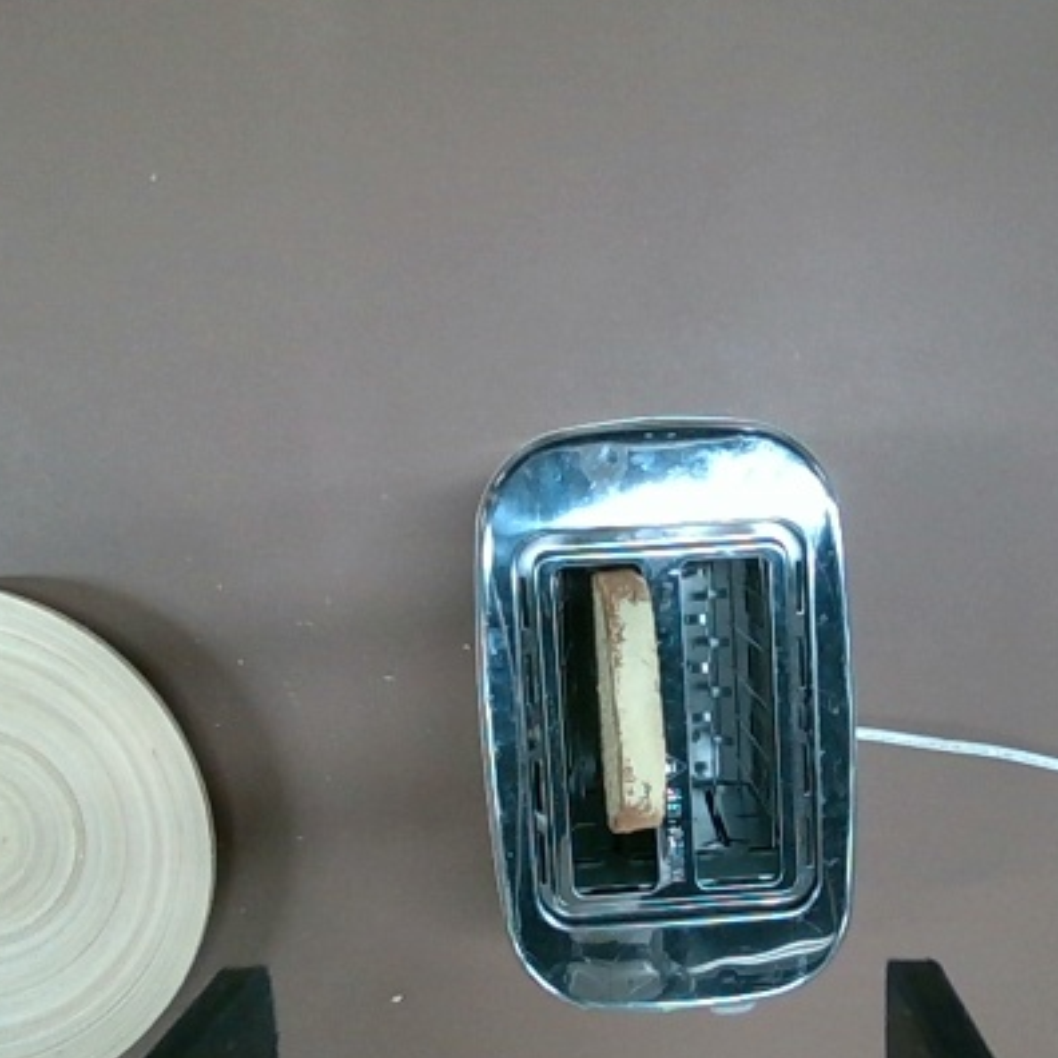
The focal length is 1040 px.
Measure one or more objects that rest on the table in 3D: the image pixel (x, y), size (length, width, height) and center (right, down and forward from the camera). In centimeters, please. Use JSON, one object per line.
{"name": "silver toaster", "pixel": [663, 647], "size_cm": [24.4, 15.1, 21.5], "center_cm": [6.3, 7.8, 49.6]}

